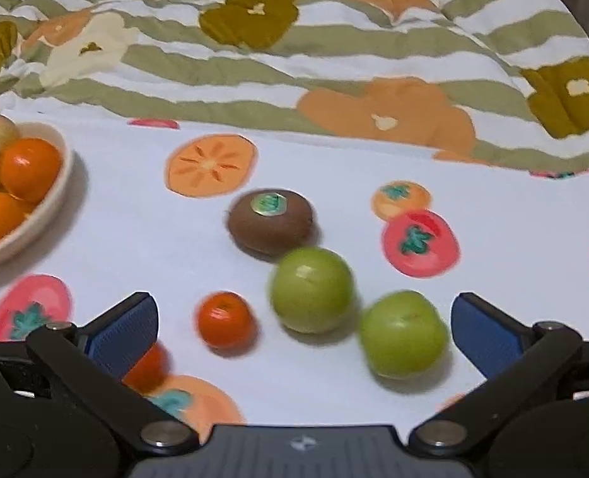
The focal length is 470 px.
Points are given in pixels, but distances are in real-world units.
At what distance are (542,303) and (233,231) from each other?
228mm

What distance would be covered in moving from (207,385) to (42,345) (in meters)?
0.215

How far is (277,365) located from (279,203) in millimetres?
111

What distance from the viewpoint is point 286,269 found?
28.3cm

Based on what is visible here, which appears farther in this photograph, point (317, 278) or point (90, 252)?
point (90, 252)

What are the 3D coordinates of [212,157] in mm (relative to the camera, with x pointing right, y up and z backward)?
(-75, 74, -421)

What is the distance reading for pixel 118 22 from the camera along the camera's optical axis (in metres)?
1.006

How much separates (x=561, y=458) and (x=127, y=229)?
1.214 ft

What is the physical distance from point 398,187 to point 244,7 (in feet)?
2.668

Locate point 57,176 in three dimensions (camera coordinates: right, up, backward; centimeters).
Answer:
(-21.2, 5.1, -37.8)

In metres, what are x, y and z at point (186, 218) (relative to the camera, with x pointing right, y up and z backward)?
(-0.088, 0.016, -0.377)

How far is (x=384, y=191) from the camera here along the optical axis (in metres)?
0.379

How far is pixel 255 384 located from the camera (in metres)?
0.284

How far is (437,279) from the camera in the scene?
1.056 ft

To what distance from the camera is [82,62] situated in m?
0.935

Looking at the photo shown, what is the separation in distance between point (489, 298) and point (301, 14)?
766 millimetres

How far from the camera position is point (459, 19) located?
94.1 cm

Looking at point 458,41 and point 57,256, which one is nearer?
point 57,256

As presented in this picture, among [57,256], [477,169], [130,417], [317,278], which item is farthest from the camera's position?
[477,169]

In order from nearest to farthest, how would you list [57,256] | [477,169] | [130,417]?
[130,417]
[57,256]
[477,169]

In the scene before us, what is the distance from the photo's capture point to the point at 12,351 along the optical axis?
82mm

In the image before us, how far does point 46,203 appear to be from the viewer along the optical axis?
13.79 inches

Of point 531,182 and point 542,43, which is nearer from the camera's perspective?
point 531,182
